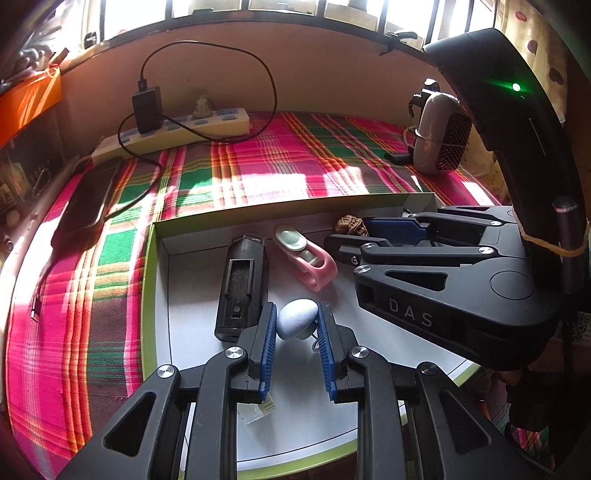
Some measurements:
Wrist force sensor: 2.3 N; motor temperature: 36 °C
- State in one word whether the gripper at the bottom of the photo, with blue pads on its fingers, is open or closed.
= Open
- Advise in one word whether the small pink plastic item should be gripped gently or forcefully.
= Gently
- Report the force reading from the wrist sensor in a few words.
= It reads 2.3 N.
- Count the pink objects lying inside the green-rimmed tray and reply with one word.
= One
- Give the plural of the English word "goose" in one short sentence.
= The plural of "goose" is "geese".
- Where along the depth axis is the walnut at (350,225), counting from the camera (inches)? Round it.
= 6
